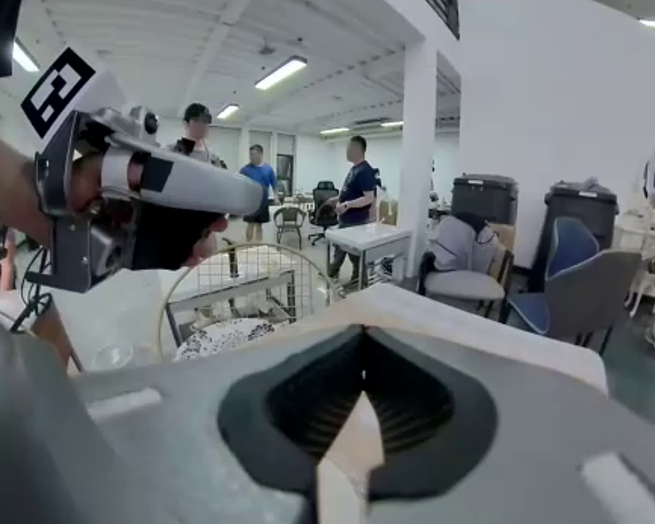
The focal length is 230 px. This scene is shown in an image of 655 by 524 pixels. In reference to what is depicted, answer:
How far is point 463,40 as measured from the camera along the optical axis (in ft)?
5.243

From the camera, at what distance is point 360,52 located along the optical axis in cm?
205.3

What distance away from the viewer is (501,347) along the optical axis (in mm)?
401

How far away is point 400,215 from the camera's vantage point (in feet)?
6.775

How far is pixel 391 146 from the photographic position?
5073 millimetres

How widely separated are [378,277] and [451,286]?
1321 mm

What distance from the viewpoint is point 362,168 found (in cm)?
201.8

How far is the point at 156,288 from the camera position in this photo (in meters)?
0.947

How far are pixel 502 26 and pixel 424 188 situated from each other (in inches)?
89.38

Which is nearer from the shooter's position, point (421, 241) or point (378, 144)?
point (421, 241)

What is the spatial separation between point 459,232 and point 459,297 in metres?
0.474

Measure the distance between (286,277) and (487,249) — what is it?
1.221 m

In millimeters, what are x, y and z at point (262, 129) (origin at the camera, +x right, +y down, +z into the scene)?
(-1727, -3208, 5010)

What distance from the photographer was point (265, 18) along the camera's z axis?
145.1 cm

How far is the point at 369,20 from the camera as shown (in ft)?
4.636

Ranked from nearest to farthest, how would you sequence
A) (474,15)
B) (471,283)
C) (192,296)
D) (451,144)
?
(192,296), (471,283), (474,15), (451,144)

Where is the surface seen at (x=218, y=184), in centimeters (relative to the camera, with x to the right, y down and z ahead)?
(-6.8, -4.5, 13.0)

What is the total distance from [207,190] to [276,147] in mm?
6220

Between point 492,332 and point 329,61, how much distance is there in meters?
3.450

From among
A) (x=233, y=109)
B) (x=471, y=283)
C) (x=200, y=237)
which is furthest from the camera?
(x=233, y=109)

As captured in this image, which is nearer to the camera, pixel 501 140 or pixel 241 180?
pixel 241 180

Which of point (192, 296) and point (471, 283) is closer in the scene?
point (192, 296)

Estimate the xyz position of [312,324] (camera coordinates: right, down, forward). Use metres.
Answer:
(-0.036, 0.145, 0.532)
